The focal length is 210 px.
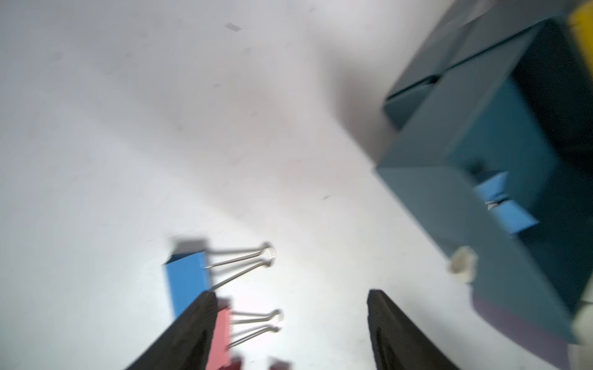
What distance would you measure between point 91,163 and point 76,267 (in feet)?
0.26

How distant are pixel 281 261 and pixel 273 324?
62mm

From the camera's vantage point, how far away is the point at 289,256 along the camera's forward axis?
8.97 inches

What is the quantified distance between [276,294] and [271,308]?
1.4 centimetres

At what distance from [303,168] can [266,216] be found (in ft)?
0.21

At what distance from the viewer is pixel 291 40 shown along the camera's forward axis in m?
0.23

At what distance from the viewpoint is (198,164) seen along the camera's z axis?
0.20 meters

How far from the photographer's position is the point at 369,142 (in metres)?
0.26

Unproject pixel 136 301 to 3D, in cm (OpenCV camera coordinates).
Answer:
(-13.8, 9.9, 18.3)

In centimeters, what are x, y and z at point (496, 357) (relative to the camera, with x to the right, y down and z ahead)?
(33.4, 27.3, 34.1)

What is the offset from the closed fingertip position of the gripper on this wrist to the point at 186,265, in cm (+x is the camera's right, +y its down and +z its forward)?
(-9.2, 1.7, 8.3)

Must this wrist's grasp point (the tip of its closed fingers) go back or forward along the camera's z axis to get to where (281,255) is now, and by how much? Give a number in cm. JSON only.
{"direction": "forward", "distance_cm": 12.9}

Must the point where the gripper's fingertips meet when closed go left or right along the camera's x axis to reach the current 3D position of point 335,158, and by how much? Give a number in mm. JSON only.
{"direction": "right", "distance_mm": 50}

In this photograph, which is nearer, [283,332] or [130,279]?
[130,279]

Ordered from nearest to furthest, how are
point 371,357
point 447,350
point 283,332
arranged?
point 283,332 → point 371,357 → point 447,350

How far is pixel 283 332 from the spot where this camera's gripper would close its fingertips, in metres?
0.17

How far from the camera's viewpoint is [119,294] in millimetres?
179

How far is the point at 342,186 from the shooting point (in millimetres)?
250

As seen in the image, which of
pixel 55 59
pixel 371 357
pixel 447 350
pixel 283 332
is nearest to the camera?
pixel 55 59

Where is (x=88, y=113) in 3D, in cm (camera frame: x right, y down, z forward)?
(-17.0, -5.3, 17.3)

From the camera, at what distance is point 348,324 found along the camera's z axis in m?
0.25

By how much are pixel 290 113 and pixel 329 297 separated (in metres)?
0.20

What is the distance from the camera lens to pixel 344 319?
0.25m

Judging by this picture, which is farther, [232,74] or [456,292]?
[456,292]

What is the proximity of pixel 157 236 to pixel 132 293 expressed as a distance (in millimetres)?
49

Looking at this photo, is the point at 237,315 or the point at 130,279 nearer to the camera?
the point at 130,279

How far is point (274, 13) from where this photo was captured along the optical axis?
0.22 metres
